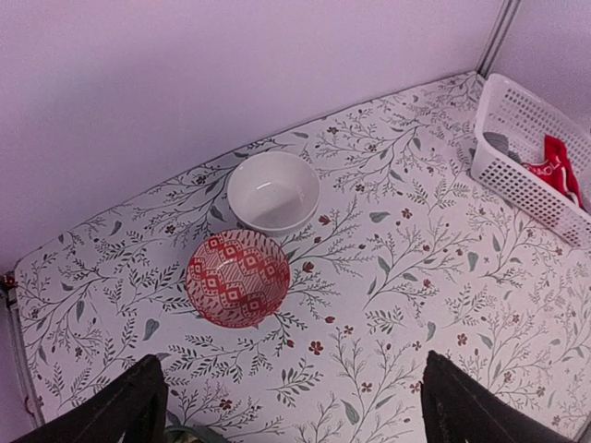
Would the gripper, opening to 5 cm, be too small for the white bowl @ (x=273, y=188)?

Yes.

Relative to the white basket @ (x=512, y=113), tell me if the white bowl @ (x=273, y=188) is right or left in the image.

Left.

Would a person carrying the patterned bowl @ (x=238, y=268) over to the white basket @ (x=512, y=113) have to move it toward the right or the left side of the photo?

Right.

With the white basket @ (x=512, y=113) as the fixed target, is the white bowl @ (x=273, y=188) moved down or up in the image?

Up.

